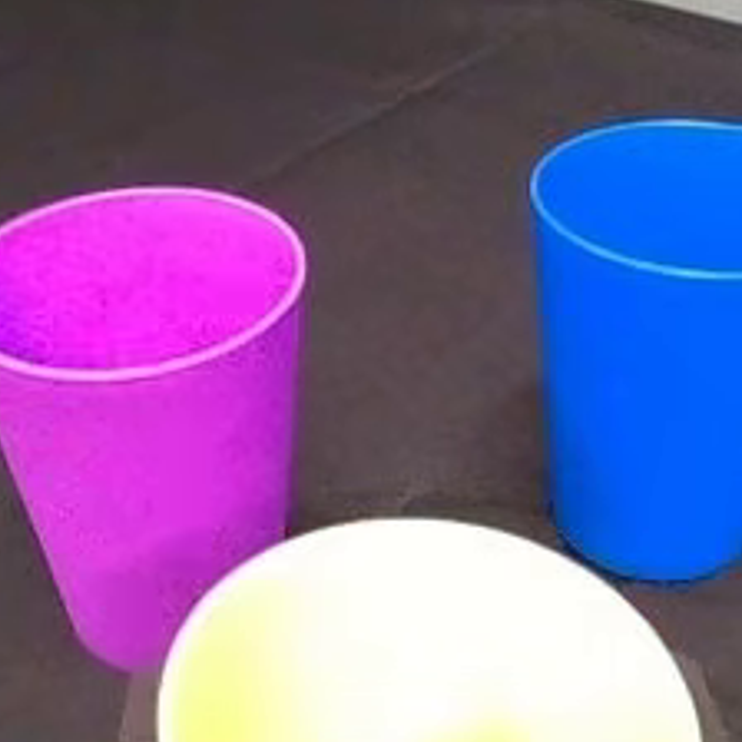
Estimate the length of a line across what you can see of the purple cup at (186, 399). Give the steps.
Physical size ≈ 5.4 cm
Edges: (12, 469), (295, 356)
Size in the image = √((295 − 12)² + (469 − 356)²) = 305 px
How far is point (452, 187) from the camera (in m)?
0.428
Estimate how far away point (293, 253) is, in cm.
23.3
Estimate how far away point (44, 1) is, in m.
0.585
